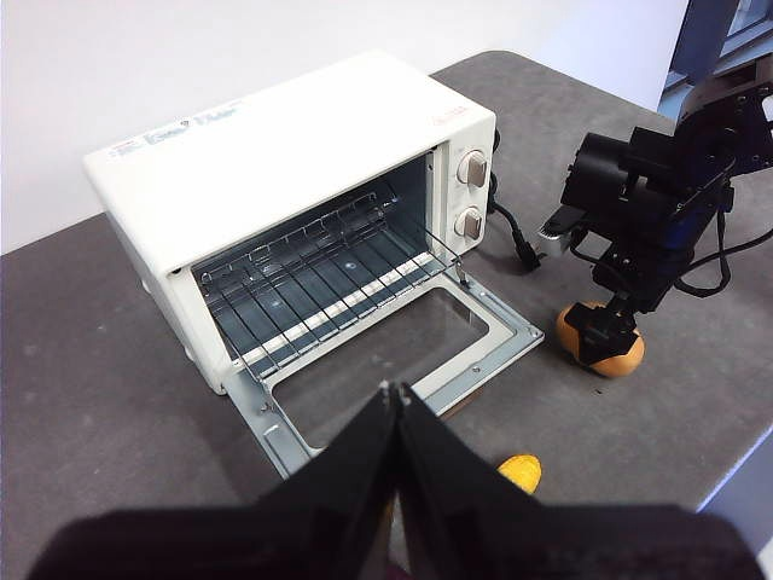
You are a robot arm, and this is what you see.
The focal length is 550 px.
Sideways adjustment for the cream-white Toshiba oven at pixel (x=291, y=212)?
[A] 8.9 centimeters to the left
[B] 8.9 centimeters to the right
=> A
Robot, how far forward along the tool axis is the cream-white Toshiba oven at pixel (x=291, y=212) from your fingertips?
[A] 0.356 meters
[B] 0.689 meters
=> A
